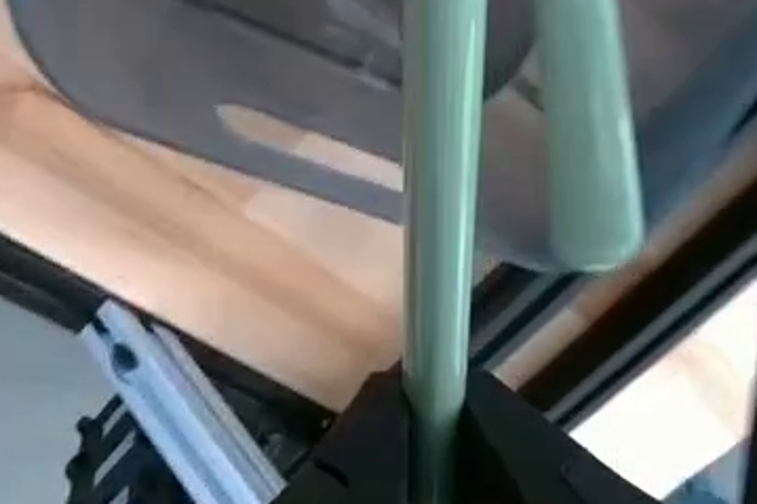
Measured from the fingertips, the grey tray at (201,11) is 133 mm away.
